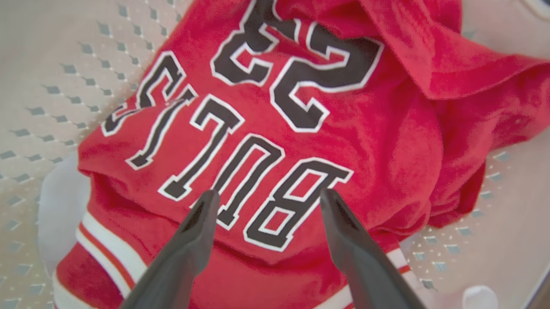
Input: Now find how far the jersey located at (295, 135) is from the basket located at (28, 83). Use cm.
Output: It comes to 12.8cm.
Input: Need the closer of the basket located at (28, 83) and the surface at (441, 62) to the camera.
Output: Closer: the basket located at (28, 83)
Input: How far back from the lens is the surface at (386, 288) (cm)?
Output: Close to 6.0cm.
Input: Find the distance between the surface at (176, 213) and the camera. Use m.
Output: It's 0.131m away.
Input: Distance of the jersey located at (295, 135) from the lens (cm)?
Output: Estimated at 14.7cm.
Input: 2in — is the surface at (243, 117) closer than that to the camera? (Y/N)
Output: N
